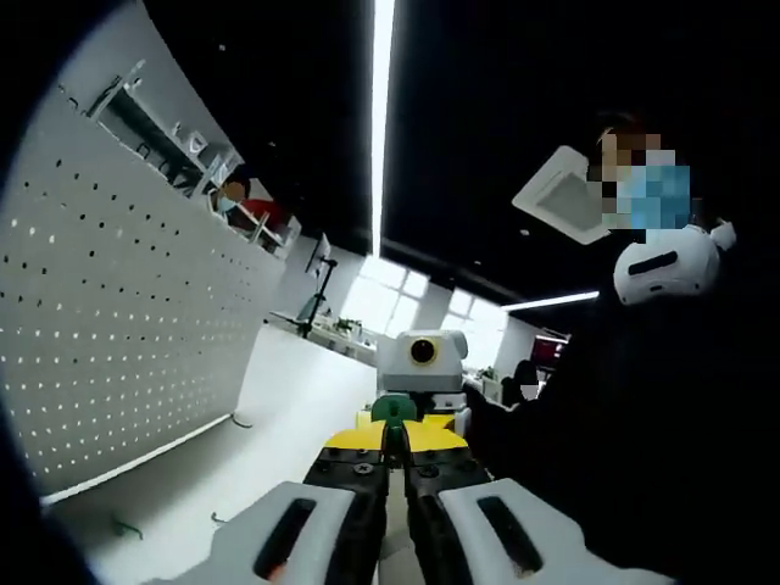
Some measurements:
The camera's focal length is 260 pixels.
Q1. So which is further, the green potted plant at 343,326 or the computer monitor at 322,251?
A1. The green potted plant is the farther one.

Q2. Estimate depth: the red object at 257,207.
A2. Estimated at 374.1 cm.

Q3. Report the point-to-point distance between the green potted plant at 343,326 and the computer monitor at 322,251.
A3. I'd say 195.8 cm.

